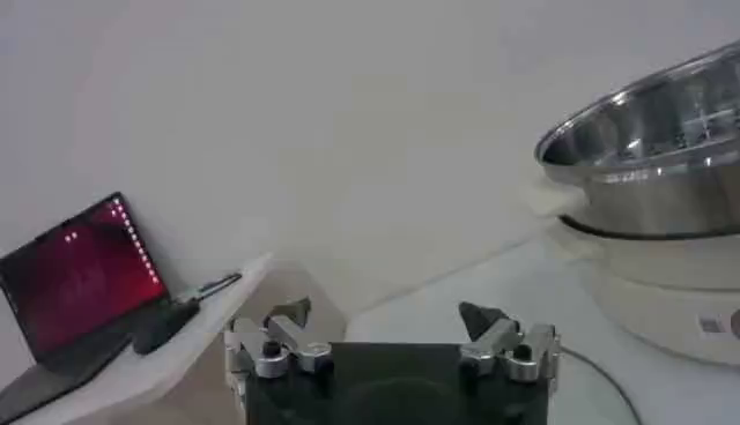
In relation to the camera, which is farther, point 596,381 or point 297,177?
point 297,177

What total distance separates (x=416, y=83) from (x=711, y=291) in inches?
19.31

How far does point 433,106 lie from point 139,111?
0.560m

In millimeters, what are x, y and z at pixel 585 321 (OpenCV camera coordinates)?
(269, 131, 476)

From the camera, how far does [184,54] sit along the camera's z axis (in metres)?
0.691

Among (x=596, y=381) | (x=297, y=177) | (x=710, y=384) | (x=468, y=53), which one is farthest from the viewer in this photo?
(x=297, y=177)

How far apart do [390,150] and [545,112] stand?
0.270 metres

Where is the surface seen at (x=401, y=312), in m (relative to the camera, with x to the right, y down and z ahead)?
(0.057, 0.177, 0.712)

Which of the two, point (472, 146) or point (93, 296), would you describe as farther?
point (93, 296)

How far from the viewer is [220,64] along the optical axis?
2.253ft

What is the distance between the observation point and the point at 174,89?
71.2 cm

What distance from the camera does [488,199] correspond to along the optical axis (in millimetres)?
697

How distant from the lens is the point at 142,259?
790 millimetres

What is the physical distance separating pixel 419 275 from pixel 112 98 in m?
0.687

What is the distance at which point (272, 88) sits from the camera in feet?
2.253

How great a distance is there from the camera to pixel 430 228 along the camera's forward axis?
2.377 feet

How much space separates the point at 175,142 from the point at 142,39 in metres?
0.190

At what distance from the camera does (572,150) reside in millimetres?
482

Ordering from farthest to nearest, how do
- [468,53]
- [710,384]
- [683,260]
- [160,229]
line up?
[160,229]
[468,53]
[710,384]
[683,260]

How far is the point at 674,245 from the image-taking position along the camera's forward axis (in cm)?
30.5

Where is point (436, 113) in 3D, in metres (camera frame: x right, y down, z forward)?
(0.114, -0.181, 0.663)

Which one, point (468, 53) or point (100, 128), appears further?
point (100, 128)

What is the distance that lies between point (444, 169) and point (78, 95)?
723 millimetres
